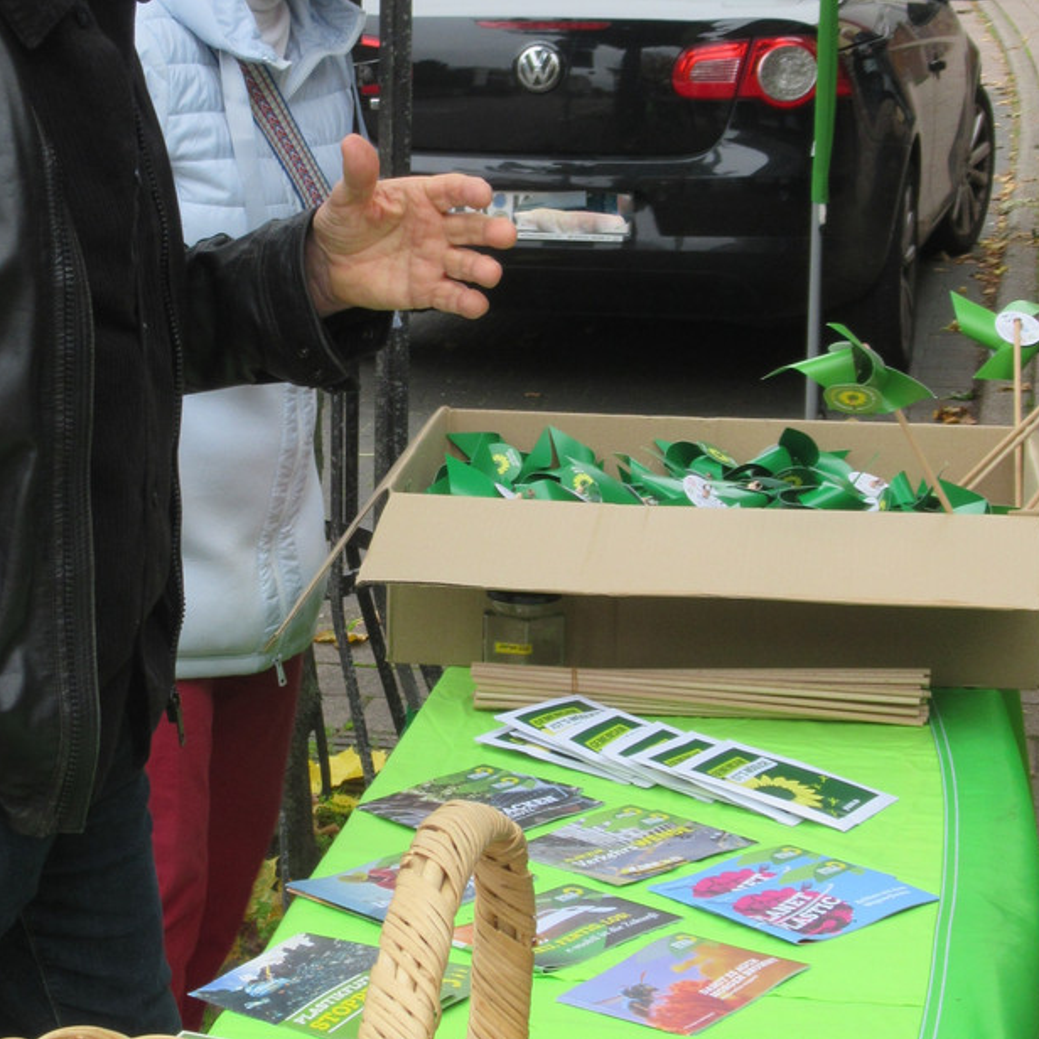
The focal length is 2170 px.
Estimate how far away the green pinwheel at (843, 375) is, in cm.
308.0
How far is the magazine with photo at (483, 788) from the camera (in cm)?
245.9
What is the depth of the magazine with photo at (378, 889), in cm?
222.3
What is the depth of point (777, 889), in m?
2.225
